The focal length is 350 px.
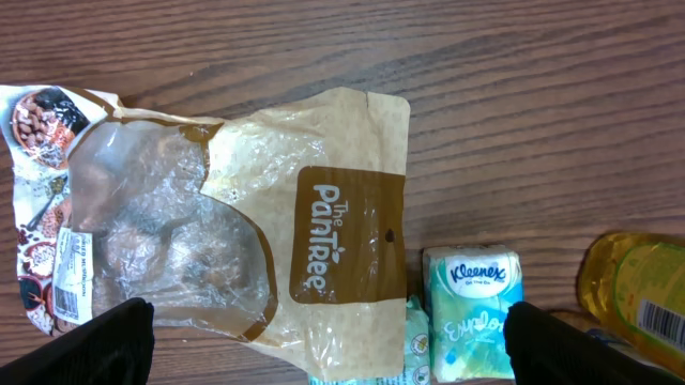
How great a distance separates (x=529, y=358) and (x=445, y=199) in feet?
0.45

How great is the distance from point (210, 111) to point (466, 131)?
0.507 ft

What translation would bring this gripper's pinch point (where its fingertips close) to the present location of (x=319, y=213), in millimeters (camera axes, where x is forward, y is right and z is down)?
(80, -10, -23)

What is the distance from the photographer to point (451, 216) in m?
0.21

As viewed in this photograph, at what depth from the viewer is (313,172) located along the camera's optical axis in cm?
17.3

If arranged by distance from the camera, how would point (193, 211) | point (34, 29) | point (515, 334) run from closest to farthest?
point (515, 334) → point (193, 211) → point (34, 29)

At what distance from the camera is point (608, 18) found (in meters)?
0.20

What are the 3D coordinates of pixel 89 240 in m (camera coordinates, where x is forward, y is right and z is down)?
(0.174, -0.126, 0.025)

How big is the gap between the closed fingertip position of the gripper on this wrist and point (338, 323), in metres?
0.09

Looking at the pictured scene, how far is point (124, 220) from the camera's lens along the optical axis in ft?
0.57

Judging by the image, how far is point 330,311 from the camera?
0.18 metres

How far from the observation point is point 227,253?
7.11 inches

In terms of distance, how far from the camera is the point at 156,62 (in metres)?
0.20

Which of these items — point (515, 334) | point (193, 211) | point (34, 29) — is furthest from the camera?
point (34, 29)

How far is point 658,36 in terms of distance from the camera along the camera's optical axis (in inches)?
8.08

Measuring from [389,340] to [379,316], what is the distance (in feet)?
0.05

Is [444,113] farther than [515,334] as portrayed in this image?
Yes

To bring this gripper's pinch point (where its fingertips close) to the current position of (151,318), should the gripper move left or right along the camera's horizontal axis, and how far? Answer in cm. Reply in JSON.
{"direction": "left", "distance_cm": 5.2}

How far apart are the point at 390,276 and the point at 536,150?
0.12 metres

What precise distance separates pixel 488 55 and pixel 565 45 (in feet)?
0.15

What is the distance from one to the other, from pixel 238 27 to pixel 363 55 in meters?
0.07

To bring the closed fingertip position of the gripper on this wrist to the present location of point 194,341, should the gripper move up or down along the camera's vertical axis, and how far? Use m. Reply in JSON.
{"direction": "down", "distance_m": 0.063}

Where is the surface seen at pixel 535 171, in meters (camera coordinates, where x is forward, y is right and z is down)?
(0.213, 0.121, -0.012)

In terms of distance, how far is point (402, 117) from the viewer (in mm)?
197

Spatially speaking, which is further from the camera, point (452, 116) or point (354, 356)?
point (452, 116)

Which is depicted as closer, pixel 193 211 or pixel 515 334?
pixel 515 334

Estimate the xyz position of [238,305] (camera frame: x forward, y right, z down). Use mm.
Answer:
(183, -54, 61)
